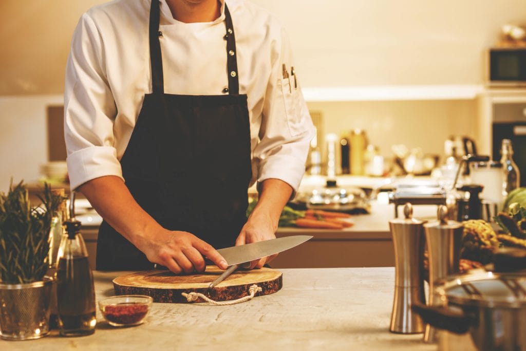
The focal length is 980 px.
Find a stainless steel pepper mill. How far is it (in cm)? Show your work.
Position in the image: (442, 257)
Opposite edges: (430, 342), (447, 208)
Span in pixels = sqrt((447 - 430)^2 + (342 - 208)^2) = 135 px
Actual span: about 20.6 cm
Distance from the camera = focal length * actual span / span in pixels = 980 * 20.6 / 135 = 149.5 cm
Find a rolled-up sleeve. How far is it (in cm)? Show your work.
Position in the image: (88, 108)
Opposite edges: (85, 14), (91, 179)
Span in pixels = sqrt((91 - 85)^2 + (179 - 14)^2) = 165 px
Actual span: about 34.9 cm
Distance from the camera = focal length * actual span / span in pixels = 980 * 34.9 / 165 = 207.3 cm
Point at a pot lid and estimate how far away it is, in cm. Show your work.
Position in the image: (334, 195)
Opposite edges: (298, 195), (365, 195)
Span in pixels = 365 - 298 = 67 px
Actual span: about 24.2 cm
Distance from the camera = focal length * actual span / span in pixels = 980 * 24.2 / 67 = 354.0 cm
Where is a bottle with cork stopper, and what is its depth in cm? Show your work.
Position in the image: (74, 282)
Opposite edges: (71, 191), (78, 335)
Span in pixels = sqrt((78 - 71)^2 + (335 - 191)^2) = 144 px
Actual span: about 23.5 cm
Distance from the camera = focal length * actual span / span in pixels = 980 * 23.5 / 144 = 159.9 cm
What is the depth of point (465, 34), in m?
4.842
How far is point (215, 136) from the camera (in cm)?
217.8
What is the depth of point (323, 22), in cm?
484.9
